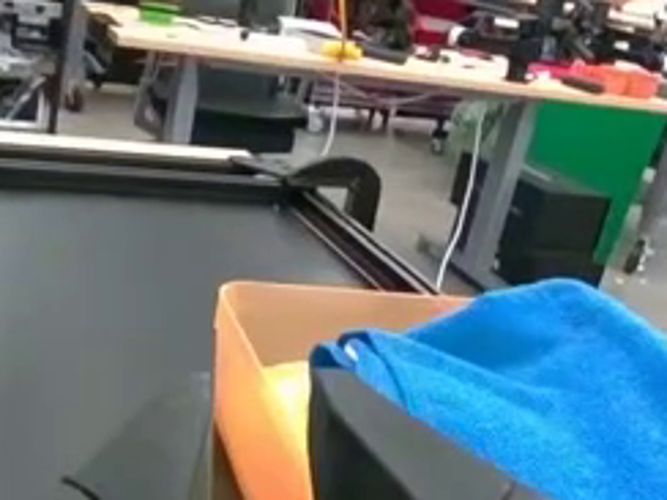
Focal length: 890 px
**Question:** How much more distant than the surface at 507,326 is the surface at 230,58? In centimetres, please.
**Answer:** 169.8 centimeters

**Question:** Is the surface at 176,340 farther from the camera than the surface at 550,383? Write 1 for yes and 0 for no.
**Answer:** 1

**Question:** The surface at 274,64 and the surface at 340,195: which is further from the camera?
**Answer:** The surface at 274,64

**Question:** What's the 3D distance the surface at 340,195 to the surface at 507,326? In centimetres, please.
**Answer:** 43.9 centimeters

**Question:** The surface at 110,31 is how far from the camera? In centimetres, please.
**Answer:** 209.7 centimeters

